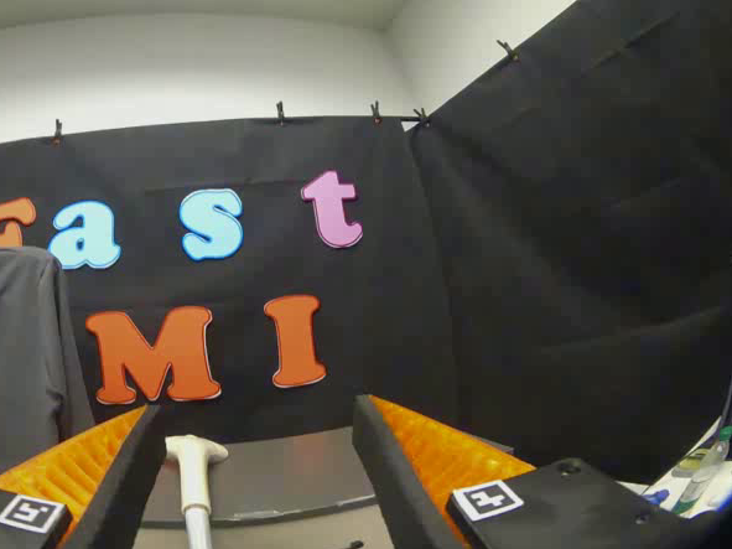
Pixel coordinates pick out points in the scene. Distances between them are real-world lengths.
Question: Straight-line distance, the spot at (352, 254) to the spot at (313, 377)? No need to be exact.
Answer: Looks like 0.5 m.

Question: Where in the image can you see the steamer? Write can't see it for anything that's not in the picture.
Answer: (196, 486)

